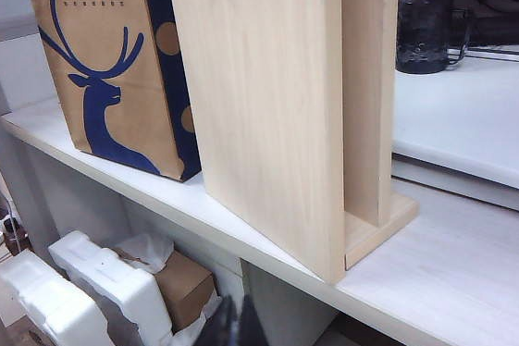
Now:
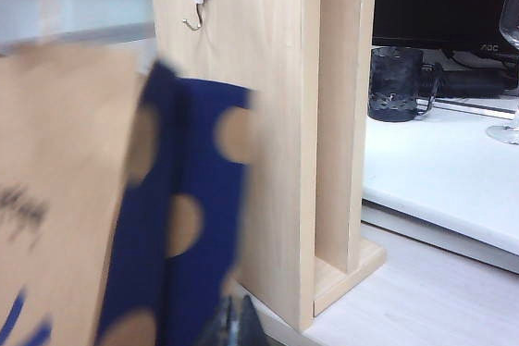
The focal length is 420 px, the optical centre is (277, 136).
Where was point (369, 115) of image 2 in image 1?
[397, 68]
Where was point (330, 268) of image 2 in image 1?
[361, 223]
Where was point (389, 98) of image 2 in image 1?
[419, 48]
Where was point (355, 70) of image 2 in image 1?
[382, 11]
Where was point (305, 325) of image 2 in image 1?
[337, 278]
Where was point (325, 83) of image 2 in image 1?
[349, 28]
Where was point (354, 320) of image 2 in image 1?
[387, 273]
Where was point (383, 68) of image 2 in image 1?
[411, 17]
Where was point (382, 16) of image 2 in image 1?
out of view
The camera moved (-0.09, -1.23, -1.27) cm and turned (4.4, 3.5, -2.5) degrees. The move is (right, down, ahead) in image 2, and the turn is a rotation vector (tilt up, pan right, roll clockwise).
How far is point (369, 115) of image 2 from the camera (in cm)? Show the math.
In image 1: (397, 68)
Lens distortion: small
With the camera's turn undone = (397, 68) rotated by (-4.4, -3.5, 2.5) degrees = (371, 106)
Parallax in y = 106 - 115 = -9 px, too small to triangulate
Estimated depth: about 63.6 cm
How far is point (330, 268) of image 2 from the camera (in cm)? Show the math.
In image 1: (361, 223)
Lens distortion: small
With the camera's turn undone = (361, 223) rotated by (-4.4, -3.5, 2.5) degrees = (331, 259)
Parallax in y = 259 - 268 = -9 px, too small to triangulate
Estimated depth: about 37.9 cm
